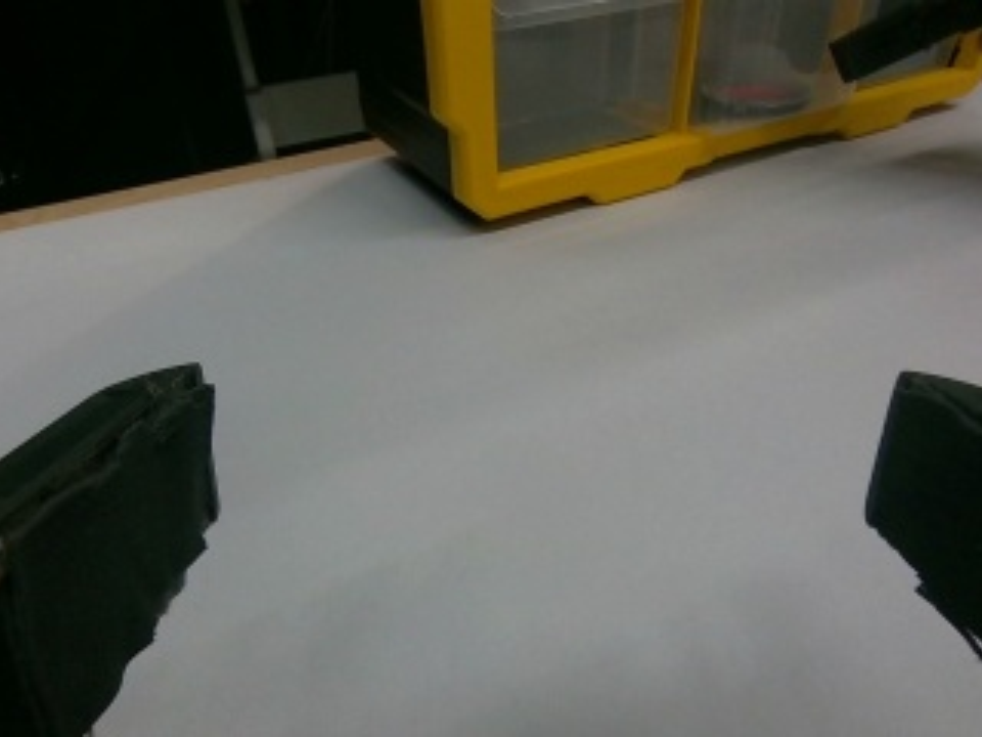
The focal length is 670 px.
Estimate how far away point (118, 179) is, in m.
1.387
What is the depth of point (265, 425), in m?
0.223
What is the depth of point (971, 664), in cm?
14.6
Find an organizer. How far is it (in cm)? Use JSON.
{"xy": [547, 99], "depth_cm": 32.2}
